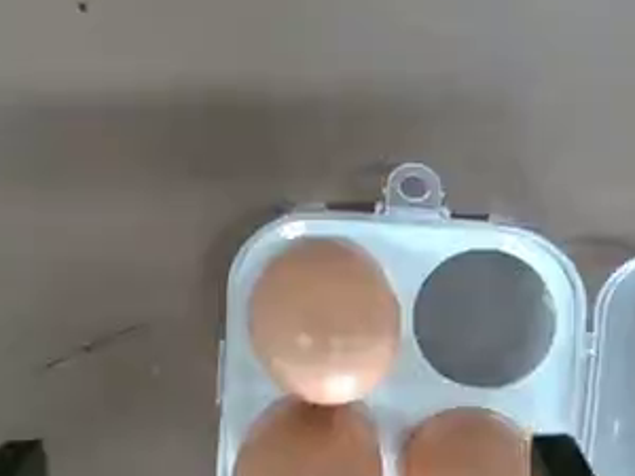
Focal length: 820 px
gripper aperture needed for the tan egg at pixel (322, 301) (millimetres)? Close to 40mm.
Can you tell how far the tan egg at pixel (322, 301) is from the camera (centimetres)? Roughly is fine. About 22cm from the camera.
